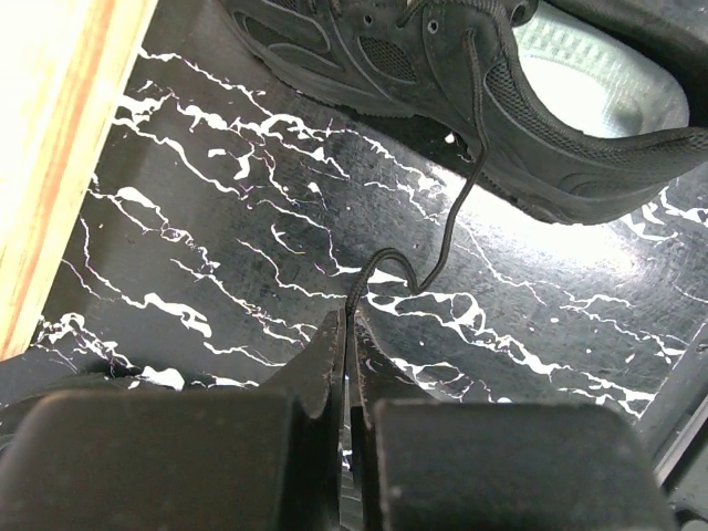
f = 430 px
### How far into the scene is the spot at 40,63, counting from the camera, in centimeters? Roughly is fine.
23 cm

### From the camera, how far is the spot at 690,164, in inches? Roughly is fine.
6 in

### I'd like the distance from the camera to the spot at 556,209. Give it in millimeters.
242 mm

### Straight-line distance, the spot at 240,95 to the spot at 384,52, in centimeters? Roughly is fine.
12 cm

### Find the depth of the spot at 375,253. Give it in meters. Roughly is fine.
0.28 m

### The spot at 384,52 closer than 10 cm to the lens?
No

